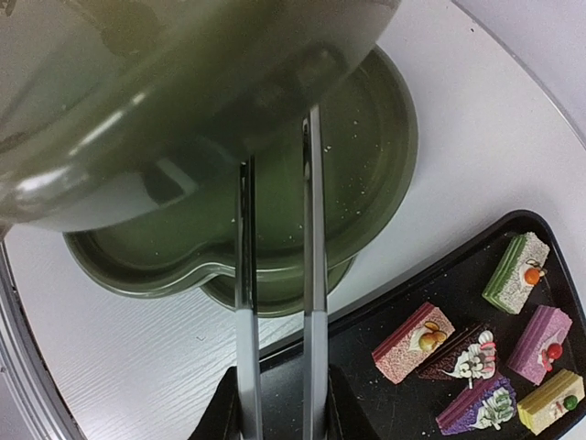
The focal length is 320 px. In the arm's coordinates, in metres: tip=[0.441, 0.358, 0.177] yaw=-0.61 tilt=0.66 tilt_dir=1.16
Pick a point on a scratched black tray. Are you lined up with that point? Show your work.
Scratched black tray: at (401, 410)
Where the gripper would land, going straight down: (284, 381)
Offset right in the picture ≈ 0.078 m
Offset up in the picture ≈ -0.094 m
Picture right, in the arm's axes = (cos(yaw), sin(yaw)) = (cos(-0.61), sin(-0.61)) = (0.820, -0.573)
Picture up, in the arm's axes = (-sin(yaw), cos(yaw)) = (0.573, 0.820)
Move = offset right · picture right + offset up · picture up = 0.078 · (0.820, -0.573) + (-0.094) · (0.573, 0.820) = (0.010, -0.122) m
Goal = tip + move = (0.441, 0.358) + (0.010, -0.122) = (0.451, 0.236) m
Length of the move = √(0.010² + (-0.122)²) = 0.122 m
Lined up (within 0.02 m)? 0.122 ≥ 0.02, so no
